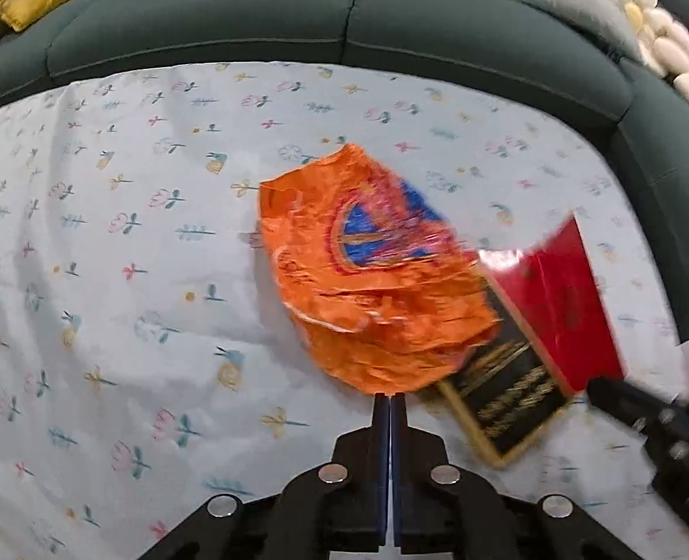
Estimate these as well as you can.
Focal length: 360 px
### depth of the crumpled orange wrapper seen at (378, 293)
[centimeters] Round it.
16 centimeters

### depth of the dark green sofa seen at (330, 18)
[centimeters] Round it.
56 centimeters

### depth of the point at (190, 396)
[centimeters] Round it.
16 centimeters

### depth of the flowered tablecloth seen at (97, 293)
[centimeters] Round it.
17 centimeters

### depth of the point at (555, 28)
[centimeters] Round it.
61 centimeters

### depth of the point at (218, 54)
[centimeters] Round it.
59 centimeters

